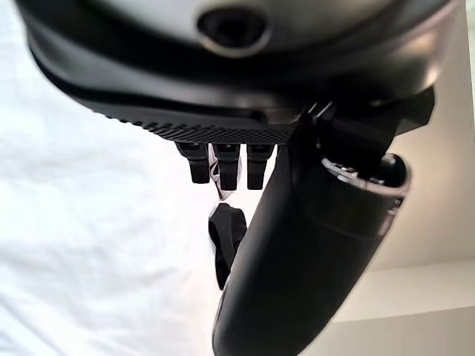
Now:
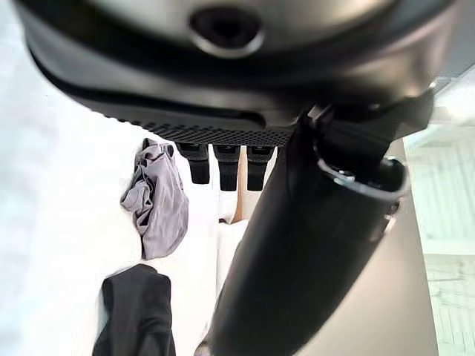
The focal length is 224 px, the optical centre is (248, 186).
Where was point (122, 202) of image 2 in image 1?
hidden
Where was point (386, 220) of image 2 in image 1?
on the gripper
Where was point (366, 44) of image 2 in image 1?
on the gripper
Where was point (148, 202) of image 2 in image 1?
hidden
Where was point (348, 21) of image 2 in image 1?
on the gripper
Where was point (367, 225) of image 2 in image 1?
on the gripper
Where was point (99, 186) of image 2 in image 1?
hidden
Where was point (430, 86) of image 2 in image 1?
on the gripper
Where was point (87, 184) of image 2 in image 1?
hidden
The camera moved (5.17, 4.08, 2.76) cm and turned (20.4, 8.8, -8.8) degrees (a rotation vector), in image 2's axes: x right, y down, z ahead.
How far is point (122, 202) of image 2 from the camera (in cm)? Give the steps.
Match in image 1: hidden, so can't triangulate
Depth ≈ 33.2 cm
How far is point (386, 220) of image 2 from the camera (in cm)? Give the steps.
Match in image 1: it moves with the camera, so can't triangulate
Depth ≈ 6.2 cm
